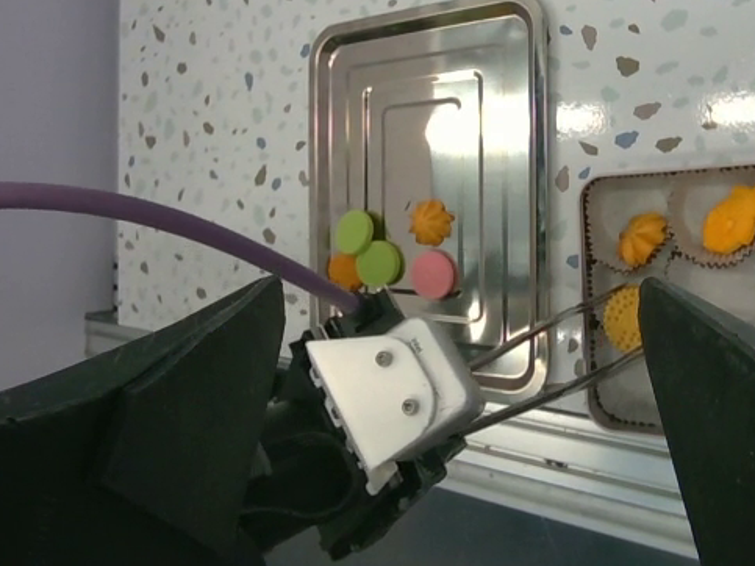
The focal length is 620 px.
Q1. A cursor meant for the pink round cookie at column 433, row 269 was placed on the orange fish-shaped cookie at column 732, row 222 by mistake. Which direction, as seen in this photo, corrects it: left or right?
A1. left

Q2. Starting from the middle of the photo, should the arm slide left or right to touch the orange fish-shaped cookie at column 732, row 222?
A2. right

Q3. Reading the camera's view from left to right, is the gripper reached after the green round cookie at column 379, row 266?
A3. yes

